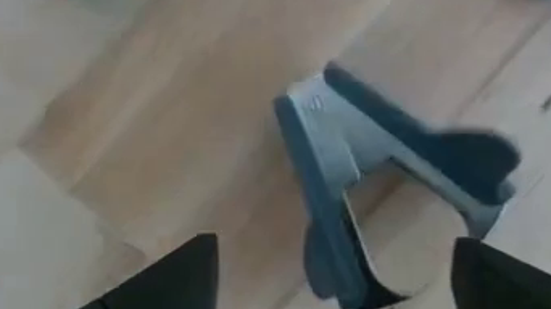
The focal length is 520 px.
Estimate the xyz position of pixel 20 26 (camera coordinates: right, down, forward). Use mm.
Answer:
(-61, -31, 127)

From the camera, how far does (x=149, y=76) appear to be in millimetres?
130

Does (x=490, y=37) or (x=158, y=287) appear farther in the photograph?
(x=490, y=37)

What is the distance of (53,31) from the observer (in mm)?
128

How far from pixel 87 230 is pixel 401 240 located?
82 mm

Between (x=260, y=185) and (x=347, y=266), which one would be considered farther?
(x=260, y=185)

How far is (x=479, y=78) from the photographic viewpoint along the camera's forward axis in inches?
5.36

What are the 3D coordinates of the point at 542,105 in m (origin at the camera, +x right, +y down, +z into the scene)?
(0.071, -0.013, 0.138)

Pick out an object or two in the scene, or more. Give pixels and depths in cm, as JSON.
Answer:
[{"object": "grey staple remover", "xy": [335, 137], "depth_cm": 11.9}]

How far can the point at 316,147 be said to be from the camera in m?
0.120

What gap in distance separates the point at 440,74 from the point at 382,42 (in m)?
0.018

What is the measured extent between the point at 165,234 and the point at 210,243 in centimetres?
3.9

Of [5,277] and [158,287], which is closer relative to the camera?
[158,287]

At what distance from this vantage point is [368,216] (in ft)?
0.451

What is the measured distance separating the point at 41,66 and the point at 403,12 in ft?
0.297

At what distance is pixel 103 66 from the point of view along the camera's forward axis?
0.129m

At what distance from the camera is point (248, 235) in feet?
0.445

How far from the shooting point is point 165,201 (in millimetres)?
133
